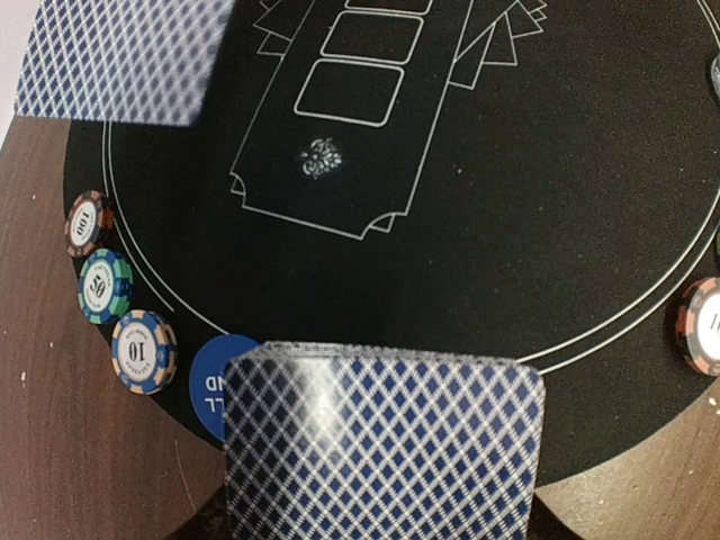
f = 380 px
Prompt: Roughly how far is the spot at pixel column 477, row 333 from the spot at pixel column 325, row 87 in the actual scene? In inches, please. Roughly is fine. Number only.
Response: 5

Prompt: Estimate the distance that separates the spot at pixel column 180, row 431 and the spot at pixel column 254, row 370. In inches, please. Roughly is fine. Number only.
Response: 5

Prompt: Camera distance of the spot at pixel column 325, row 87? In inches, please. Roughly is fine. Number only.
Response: 6

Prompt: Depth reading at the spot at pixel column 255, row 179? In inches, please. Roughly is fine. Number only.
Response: 6

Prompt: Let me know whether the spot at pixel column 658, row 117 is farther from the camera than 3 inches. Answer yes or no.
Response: Yes

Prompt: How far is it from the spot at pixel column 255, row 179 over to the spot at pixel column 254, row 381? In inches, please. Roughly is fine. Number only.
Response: 5

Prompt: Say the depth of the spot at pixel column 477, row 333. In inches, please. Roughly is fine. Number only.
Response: 5

